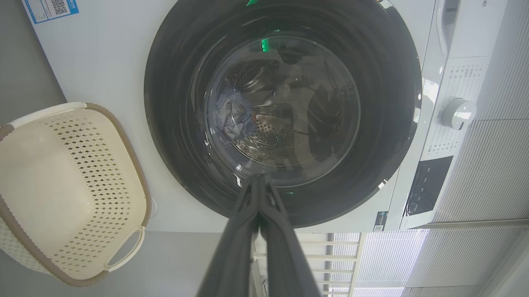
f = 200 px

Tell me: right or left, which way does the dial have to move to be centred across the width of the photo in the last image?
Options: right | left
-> left
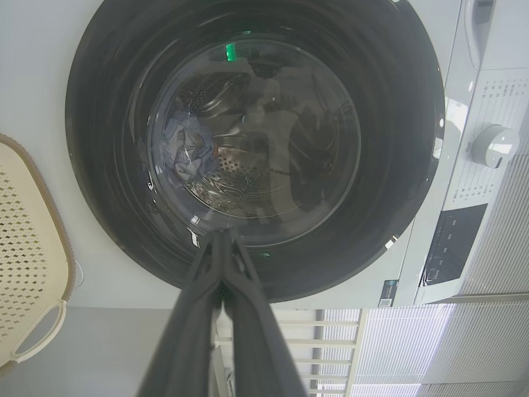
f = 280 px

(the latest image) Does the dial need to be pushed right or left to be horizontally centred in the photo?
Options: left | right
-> left
